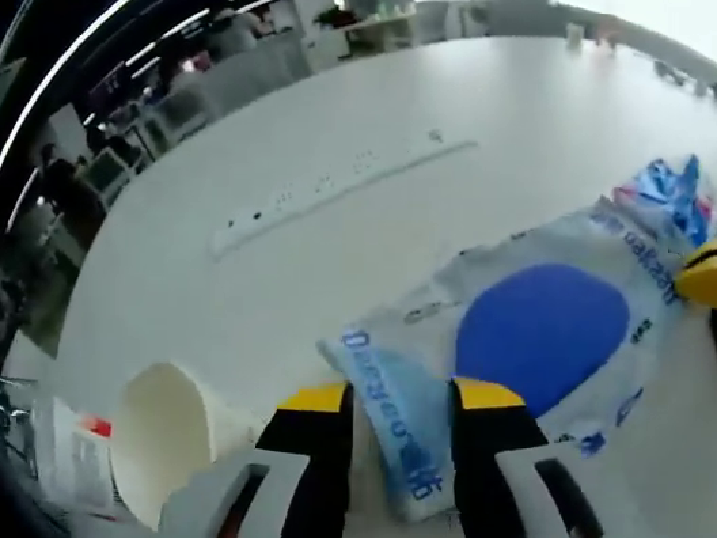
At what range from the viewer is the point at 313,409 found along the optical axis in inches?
3.52

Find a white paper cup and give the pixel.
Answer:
(166, 436)

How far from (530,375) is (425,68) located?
580 mm

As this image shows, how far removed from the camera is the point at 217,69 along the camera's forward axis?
0.787 metres

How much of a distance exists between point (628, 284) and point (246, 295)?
0.265 m

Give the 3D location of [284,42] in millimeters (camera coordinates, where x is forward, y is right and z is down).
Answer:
(777, -295, -800)

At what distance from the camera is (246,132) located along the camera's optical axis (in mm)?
478

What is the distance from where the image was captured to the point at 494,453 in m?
0.059

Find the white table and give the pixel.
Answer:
(500, 102)

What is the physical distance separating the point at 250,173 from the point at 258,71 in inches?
31.31

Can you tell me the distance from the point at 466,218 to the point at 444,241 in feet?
0.093

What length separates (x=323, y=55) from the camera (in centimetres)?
217.1

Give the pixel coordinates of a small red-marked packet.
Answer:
[79,450]

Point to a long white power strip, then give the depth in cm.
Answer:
(337,185), 26.7 cm

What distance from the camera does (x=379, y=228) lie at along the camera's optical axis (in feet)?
0.711

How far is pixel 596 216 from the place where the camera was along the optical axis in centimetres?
14.7

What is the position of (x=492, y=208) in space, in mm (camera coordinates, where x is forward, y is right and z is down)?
(198, 101, -46)

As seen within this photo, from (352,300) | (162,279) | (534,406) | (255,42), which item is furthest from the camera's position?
(255,42)

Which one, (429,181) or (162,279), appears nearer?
(429,181)

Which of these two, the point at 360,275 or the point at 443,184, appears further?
the point at 443,184

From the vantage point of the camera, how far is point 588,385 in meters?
0.102
